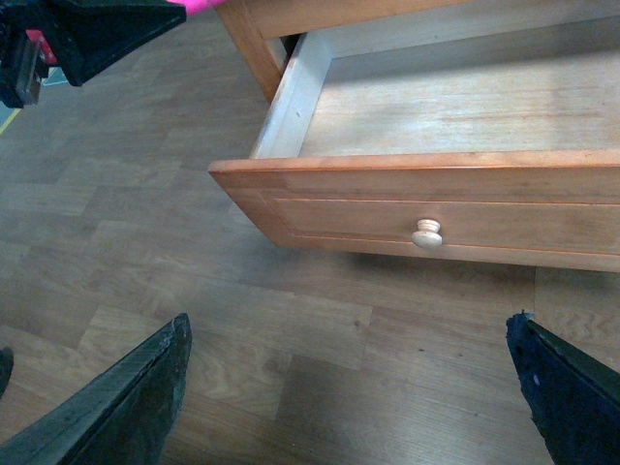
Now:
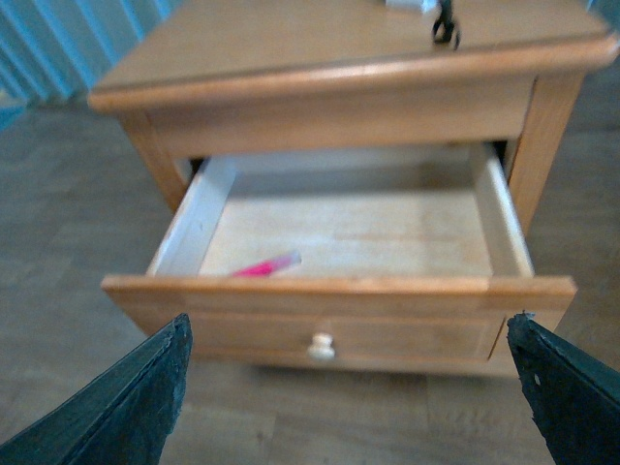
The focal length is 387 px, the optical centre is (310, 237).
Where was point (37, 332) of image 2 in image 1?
[159, 227]
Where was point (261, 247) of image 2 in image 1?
[360, 134]
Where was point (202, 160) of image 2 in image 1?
[297, 40]
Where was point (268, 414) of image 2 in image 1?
[365, 305]
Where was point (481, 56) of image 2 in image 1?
out of view
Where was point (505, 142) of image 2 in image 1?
out of view
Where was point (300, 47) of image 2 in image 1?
out of view
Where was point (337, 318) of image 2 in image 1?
[448, 200]
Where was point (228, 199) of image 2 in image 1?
[323, 86]
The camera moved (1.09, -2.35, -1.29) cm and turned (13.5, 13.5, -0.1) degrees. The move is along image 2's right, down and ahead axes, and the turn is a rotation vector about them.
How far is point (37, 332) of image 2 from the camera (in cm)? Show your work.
Match in image 1: (159, 227)
Lens distortion: small
Without the rotation = (159, 227) rotated by (-13.5, -13.5, 0.1) degrees = (35, 324)
Shift in y = 324 - 332 = -8 px, too small to triangulate
Depth ≈ 83.3 cm
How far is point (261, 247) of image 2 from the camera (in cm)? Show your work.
Match in image 1: (360, 134)
Lens distortion: small
Without the rotation = (360, 134) rotated by (-13.5, -13.5, 0.1) degrees = (268, 228)
Shift in y = 228 - 247 = -19 px
Pixels from centre = 228 - 237 = -9 px
Depth = (focal length · move down - pixels from centre · move ahead) / shift = (387 · (-2.35) - (-9) · (-1.29)) / (-19) = (-909.45 - 11.61) / (-19) = -921.06 / (-19) = 48.5 cm
